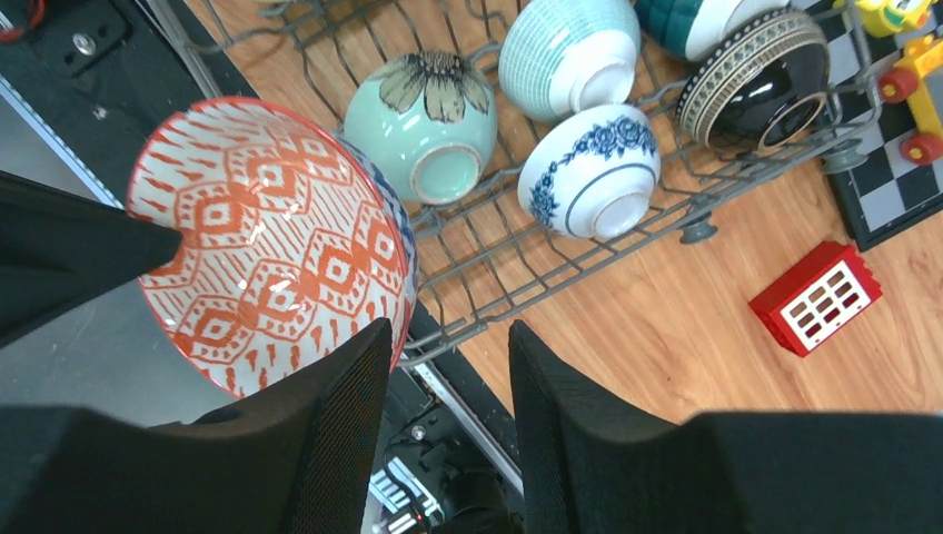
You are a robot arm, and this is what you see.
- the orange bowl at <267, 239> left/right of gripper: left
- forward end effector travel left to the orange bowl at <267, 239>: 5.1 cm
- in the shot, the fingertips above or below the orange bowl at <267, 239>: below
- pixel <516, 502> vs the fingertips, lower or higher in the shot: lower
